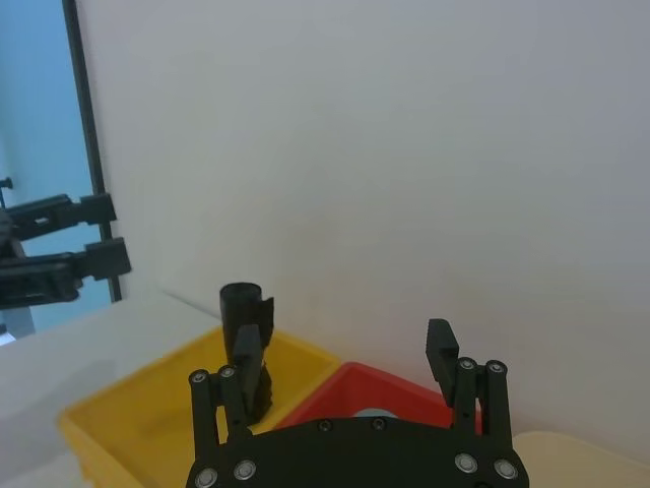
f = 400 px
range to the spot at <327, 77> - 0.457 metres.
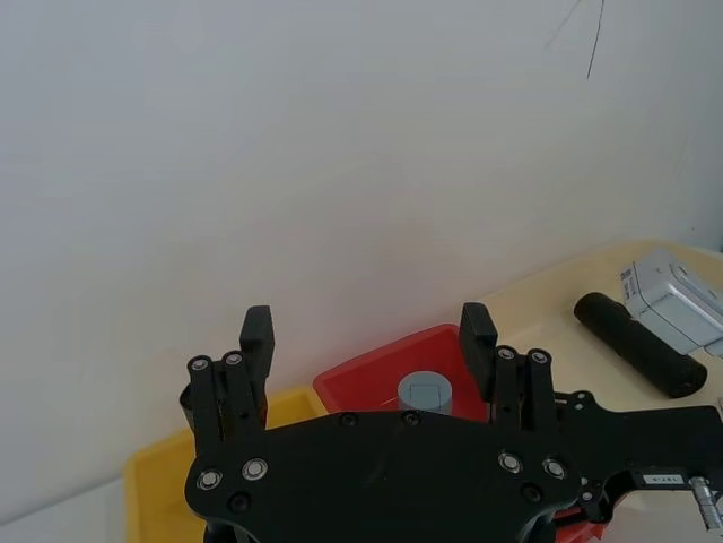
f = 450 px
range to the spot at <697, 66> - 0.670 metres.
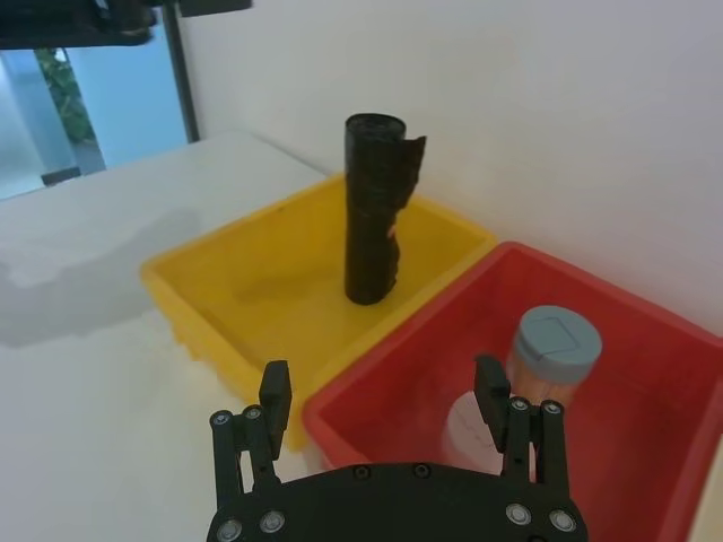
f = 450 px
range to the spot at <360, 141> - 0.309 metres.
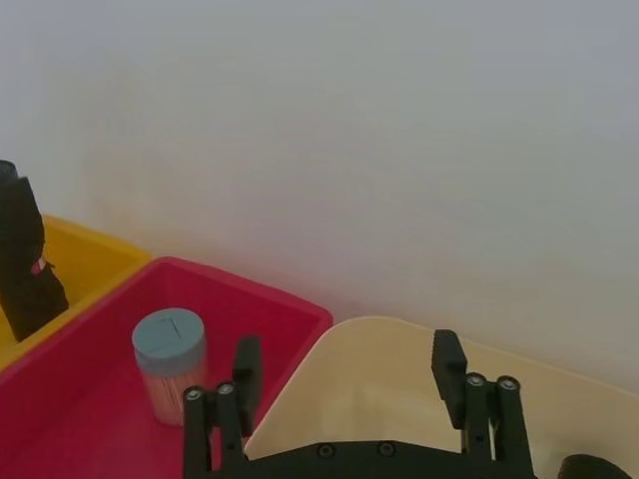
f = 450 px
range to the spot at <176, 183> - 0.473 metres.
